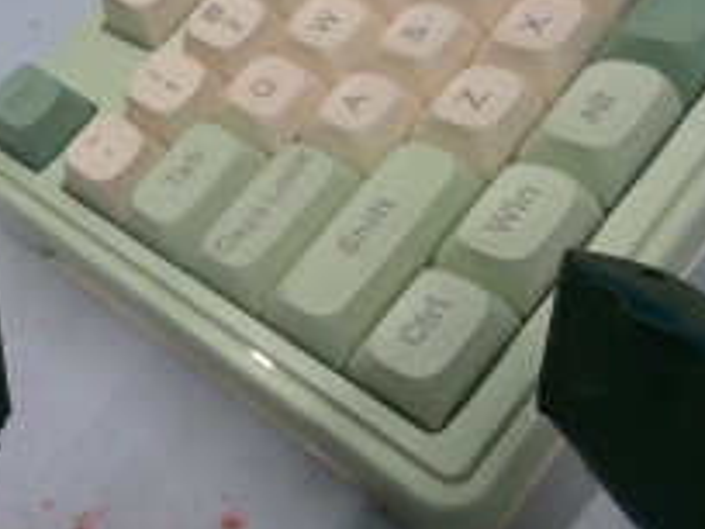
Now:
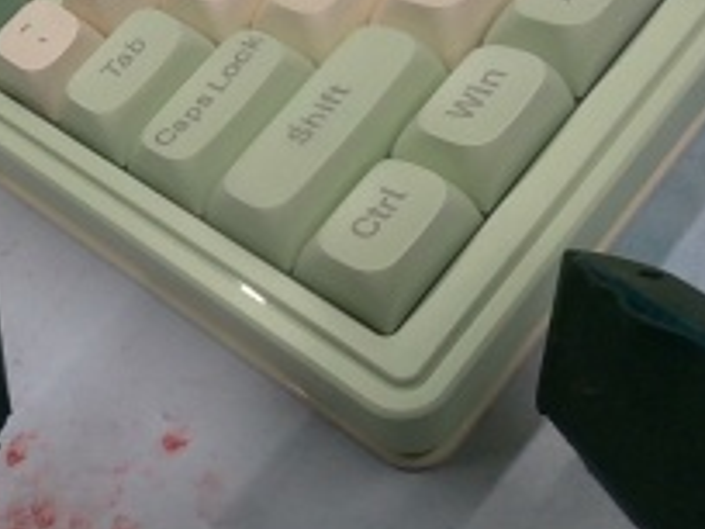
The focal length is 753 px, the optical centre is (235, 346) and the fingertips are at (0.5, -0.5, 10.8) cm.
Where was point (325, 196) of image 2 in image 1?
[374, 303]
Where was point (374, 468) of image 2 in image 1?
out of view
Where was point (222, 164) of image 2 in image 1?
[278, 270]
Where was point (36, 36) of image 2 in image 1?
[104, 148]
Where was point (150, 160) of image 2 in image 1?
[209, 264]
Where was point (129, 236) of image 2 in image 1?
[190, 333]
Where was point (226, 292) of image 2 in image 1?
[278, 385]
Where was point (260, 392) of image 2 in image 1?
[314, 478]
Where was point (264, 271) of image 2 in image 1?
[317, 369]
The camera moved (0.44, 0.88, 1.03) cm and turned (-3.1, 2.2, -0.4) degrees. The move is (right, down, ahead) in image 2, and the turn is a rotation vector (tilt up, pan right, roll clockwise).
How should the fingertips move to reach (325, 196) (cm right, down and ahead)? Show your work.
In image 1: (374, 303)
Lens distortion: small
Corrected for the turn = (374, 303) rotated by (3.1, -2.2, 0.4) degrees = (345, 263)
Parallax in y = 263 − 196 = 67 px
Pixels from centre = 263 − 346 = -83 px
Depth = (focal length × move down − pixels from centre × move ahead) / parallax = (753 × 0.88 − (-83) × 1.03) / 67 = (662.64 − (-85.49)) / 67 = 748.13 / 67 = 11.2 cm
Right of the camera = (x − centre x) × depth / focal length = (325 − 235) × 11.2 / 753 = 1.3 cm
Down from the camera = (y − centre y) × depth / focal length = (196 − 346) × 11.2 / 753 = -2.2 cm
From the fingertips = (right, down, depth) − fingertips = (1.3, -2.2, 11.2) − (0.5, -0.5, 10.8) = (0.8, -1.7, 0.4) cm
Would the fingertips close on that exact spot? maybe
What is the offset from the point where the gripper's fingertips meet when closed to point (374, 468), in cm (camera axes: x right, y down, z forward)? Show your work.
In image 1: out of view, so can't triangulate
Estimated depth ≈ 12.0 cm
Right of the camera = (x − centre x) × depth / focal length = (374 − 235) × 12.0 / 753 = 2.2 cm
Down from the camera = (y − centre y) × depth / focal length = (468 − 346) × 12.0 / 753 = 1.9 cm
From the fingertips = (right, down, depth) − fingertips = (2.2, 1.9, 12.0) − (0.5, -0.5, 10.8) = (1.7, 2.4, 1.2) cm
Would the fingertips close on that exact spot? no
